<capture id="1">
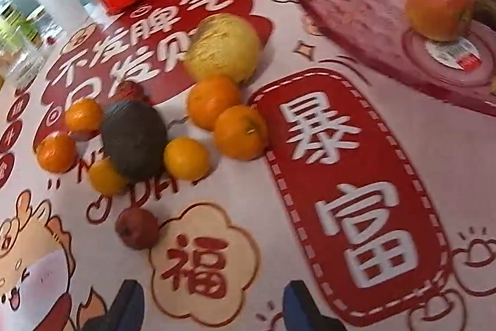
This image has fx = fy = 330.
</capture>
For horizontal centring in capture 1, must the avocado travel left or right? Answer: right
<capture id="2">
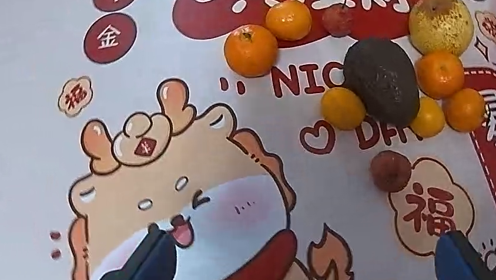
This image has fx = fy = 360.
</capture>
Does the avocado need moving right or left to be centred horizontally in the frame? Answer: left
